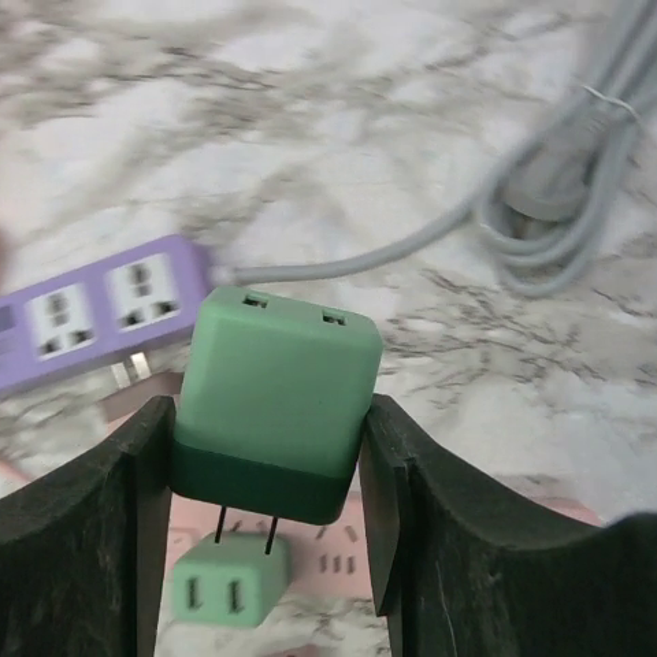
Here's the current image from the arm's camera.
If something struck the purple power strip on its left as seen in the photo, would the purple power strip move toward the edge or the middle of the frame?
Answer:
the middle
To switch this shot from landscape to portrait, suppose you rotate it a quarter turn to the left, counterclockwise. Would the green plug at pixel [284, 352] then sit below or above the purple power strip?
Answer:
above
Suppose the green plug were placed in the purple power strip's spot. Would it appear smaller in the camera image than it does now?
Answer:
yes
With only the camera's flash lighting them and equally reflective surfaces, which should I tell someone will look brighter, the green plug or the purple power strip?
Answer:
the green plug
